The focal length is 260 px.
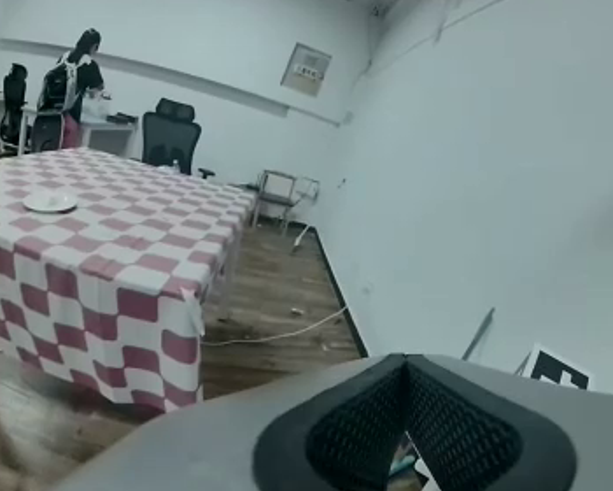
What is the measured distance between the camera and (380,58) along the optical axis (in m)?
2.469

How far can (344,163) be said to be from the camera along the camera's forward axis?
2.817m

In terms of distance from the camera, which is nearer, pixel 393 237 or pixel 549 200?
pixel 549 200

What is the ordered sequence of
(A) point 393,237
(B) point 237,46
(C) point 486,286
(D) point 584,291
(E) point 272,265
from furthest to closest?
(B) point 237,46 > (E) point 272,265 > (A) point 393,237 > (C) point 486,286 > (D) point 584,291

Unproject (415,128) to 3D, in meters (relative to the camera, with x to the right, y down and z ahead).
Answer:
(0.628, -0.716, 1.415)

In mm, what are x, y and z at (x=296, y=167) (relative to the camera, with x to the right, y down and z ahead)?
(-148, -980, 3371)

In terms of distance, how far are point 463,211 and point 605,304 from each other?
24.81 inches

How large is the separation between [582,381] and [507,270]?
25.99 inches

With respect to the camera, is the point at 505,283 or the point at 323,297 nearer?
the point at 505,283

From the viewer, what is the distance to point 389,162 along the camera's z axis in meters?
1.689

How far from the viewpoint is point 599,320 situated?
35.0 cm

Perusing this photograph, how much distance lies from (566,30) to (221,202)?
146.9 cm

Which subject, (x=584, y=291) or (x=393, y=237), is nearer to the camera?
(x=584, y=291)

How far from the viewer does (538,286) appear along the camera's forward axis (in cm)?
53.6

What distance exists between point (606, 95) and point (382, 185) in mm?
1408

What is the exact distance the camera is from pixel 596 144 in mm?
386

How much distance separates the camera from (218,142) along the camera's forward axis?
3201 mm

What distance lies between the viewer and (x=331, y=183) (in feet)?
10.279

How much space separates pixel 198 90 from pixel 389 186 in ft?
8.899

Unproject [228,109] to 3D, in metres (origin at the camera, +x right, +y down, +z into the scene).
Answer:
(-1.001, -1.575, 3.068)

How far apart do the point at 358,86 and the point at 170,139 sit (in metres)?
2.181

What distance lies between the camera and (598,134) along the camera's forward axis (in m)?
0.379

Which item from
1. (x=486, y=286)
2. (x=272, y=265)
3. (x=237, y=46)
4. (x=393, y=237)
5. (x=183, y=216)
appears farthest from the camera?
(x=237, y=46)
